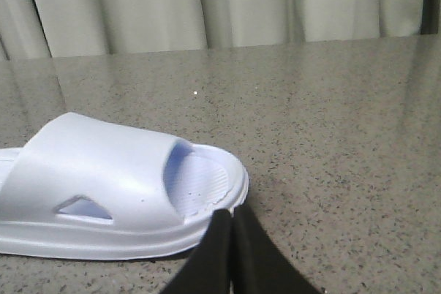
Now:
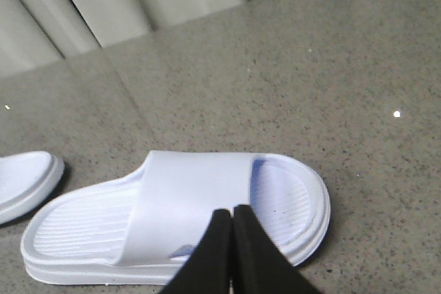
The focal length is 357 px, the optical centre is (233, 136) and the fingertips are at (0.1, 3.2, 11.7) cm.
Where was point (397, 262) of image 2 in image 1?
[308, 255]
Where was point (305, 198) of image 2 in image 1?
[224, 181]
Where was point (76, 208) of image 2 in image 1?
out of view
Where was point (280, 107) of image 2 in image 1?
[218, 123]
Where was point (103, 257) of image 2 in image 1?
out of view
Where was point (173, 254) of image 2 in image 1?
[62, 207]
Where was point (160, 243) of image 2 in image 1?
[47, 187]
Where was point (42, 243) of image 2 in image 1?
out of view
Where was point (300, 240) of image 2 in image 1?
[208, 211]
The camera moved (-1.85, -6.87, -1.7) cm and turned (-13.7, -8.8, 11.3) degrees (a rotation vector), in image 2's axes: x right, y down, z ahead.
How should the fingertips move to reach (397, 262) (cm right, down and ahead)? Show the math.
In image 1: (308, 255)
Lens distortion: small
Corrected for the turn = (308, 255) rotated by (13.7, 8.8, -11.3) degrees = (377, 147)
Disparity in y = 147 - 262 = -115 px
Pixels from centre = 147 - 136 = 11 px
Depth = (focal length * move down - pixels from centre * move ahead) / disparity = (357 * (-6.87) - 11 * (-1.7)) / (-115) = (-2452.59 - (-18.7)) / (-115) = -2433.89 / (-115) = 21.2 cm
Right of the camera ≈ 9.6 cm
Down from the camera ≈ 7.3 cm
From the fingertips = (right, down, depth) - fingertips = (9.6, 7.3, 21.2) - (0.1, 3.2, 11.7) = (9.5, 4.1, 9.5) cm
If I closed now, would that point be between the fingertips? no
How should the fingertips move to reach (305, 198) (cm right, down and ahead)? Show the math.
In image 1: (224, 181)
Lens distortion: small
Corrected for the turn = (224, 181) rotated by (13.7, 8.8, -11.3) degrees = (280, 91)
Disparity in y = 91 - 198 = -107 px
Pixels from centre = 91 - 136 = -45 px
Depth = (focal length * move down - pixels from centre * move ahead) / disparity = (357 * (-6.87) - (-45) * (-1.7)) / (-107) = (-2452.59 - 76.5) / (-107) = -2529.09 / (-107) = 23.6 cm
Right of the camera = (x - centre x) * depth / focal length = (305 - 233) * 23.6 / 357 = 4.8 cm
Down from the camera = (y - centre y) * depth / focal length = (198 - 136) * 23.6 / 357 = 4.1 cm
From the fingertips = (right, down, depth) - fingertips = (4.8, 4.1, 23.6) - (0.1, 3.2, 11.7) = (4.7, 0.9, 11.9) cm
If I closed now, would that point be between the fingertips? no
